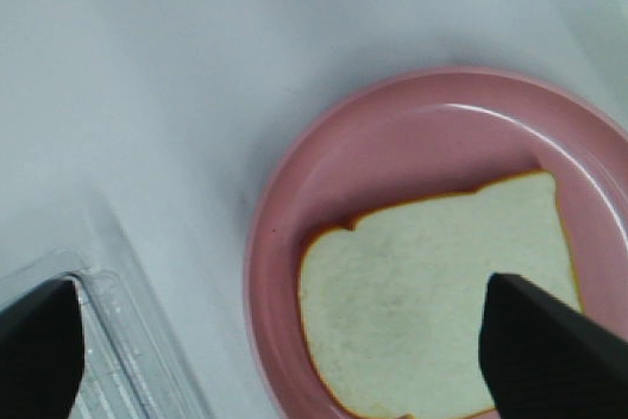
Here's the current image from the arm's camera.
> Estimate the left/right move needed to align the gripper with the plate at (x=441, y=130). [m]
Best guess: 0.085 m to the right.
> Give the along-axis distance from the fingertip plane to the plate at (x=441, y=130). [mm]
Estimated 182 mm.
